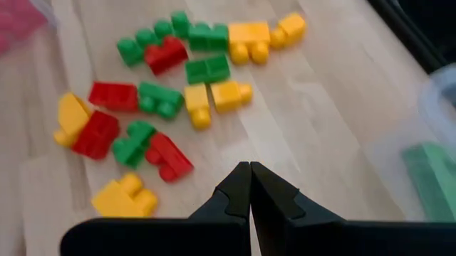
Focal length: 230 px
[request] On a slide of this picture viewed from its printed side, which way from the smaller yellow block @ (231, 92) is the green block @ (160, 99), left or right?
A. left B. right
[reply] A.
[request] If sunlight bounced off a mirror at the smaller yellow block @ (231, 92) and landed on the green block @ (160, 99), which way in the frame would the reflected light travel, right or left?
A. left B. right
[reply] A.
